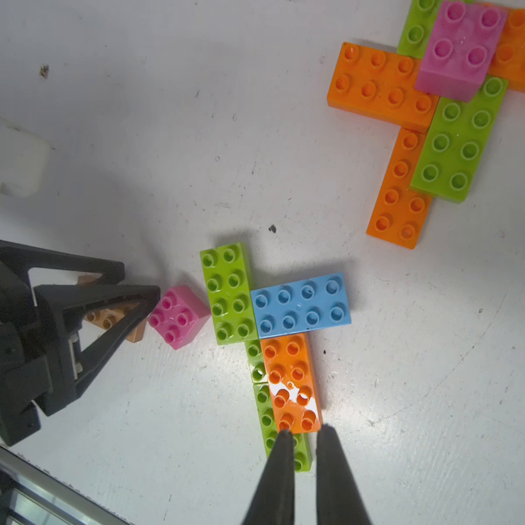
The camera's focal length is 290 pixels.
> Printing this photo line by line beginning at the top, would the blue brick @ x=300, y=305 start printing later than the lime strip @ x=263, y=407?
no
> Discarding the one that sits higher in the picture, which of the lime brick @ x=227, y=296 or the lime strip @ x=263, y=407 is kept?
the lime strip
